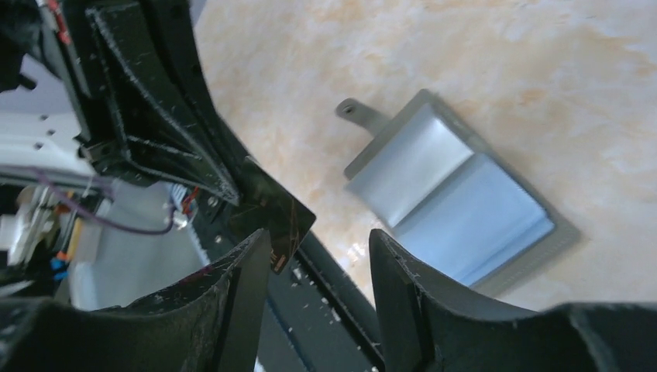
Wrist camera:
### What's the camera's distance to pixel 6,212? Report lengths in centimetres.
Its depth is about 111.9 centimetres.

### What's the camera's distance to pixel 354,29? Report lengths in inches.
14.2 inches.

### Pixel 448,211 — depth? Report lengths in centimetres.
Looks like 25.5 centimetres.

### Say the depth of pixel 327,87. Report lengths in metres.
I'd estimate 0.374 metres.

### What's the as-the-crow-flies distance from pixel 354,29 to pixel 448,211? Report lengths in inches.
My estimate is 8.9 inches.

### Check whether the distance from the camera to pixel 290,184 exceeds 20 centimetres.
Yes.

